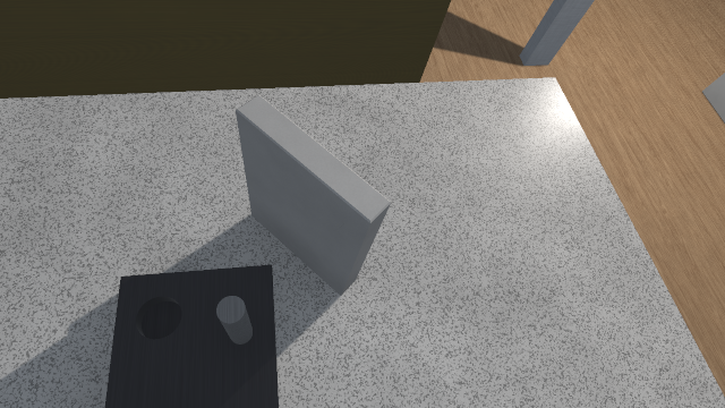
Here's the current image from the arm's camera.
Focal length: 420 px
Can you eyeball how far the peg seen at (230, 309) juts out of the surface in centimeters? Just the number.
5.6
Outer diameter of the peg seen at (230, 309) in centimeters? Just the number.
1.4
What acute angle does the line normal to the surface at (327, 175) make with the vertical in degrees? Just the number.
1
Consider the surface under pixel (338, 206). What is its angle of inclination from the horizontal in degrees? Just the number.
90
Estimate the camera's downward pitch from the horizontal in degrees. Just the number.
60
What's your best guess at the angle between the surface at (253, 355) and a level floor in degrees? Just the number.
0
